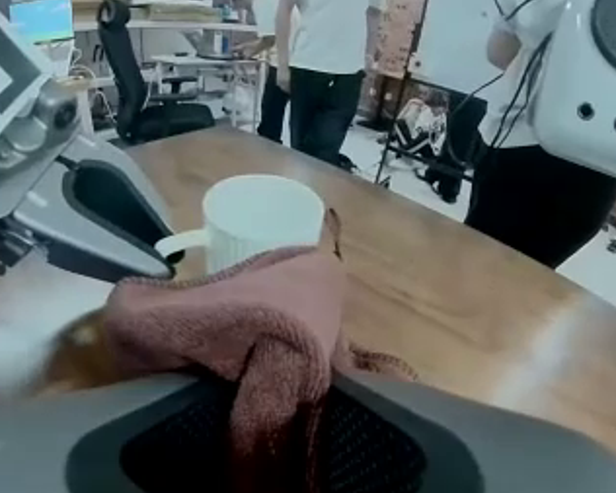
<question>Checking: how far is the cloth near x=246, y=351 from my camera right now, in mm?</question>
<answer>The depth is 97 mm.</answer>
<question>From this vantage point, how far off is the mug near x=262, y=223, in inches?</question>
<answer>Around 8.5 in.</answer>
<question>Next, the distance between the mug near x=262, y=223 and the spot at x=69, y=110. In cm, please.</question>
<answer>Roughly 15.1 cm in a straight line.</answer>
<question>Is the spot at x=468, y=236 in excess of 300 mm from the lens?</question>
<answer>Yes</answer>
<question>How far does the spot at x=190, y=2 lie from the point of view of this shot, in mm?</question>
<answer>It's about 1798 mm away.</answer>
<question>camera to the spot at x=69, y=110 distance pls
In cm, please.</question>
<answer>About 13.2 cm from the camera.</answer>
